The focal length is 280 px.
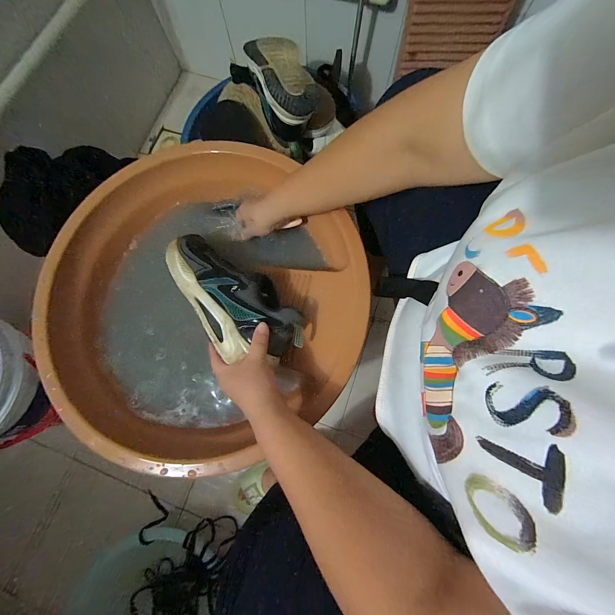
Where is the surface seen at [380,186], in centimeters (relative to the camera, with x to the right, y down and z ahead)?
(8.4, -13.8, 31.6)

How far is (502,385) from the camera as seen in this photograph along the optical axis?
0.532 ft

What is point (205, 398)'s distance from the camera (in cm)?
43.7

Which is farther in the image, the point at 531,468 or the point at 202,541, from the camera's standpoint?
the point at 202,541

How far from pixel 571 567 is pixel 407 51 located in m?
0.85

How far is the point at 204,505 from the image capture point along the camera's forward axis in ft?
2.26

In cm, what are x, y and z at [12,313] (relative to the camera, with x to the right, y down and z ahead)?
(-59.1, 1.3, 55.3)

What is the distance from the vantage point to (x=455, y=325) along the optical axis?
19.9 centimetres

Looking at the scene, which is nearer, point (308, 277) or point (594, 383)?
point (594, 383)

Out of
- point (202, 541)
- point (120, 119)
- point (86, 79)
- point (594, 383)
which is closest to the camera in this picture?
point (594, 383)

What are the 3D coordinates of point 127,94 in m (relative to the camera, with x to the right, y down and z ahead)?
(-0.668, -0.790, 1.022)

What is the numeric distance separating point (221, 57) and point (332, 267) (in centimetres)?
103.6

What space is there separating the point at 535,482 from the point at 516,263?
12.0 cm

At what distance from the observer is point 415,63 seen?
0.63m

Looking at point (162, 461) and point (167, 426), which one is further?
point (167, 426)

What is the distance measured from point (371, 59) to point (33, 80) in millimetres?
1059

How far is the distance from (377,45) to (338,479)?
1003 mm

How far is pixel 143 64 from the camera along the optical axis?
0.96 metres

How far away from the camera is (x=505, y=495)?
0.492ft

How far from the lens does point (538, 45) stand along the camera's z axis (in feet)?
0.56

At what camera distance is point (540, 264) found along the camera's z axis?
160mm

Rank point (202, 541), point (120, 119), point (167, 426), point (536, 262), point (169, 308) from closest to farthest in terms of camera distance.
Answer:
point (536, 262) < point (167, 426) < point (169, 308) < point (202, 541) < point (120, 119)

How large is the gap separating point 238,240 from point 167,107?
1010mm
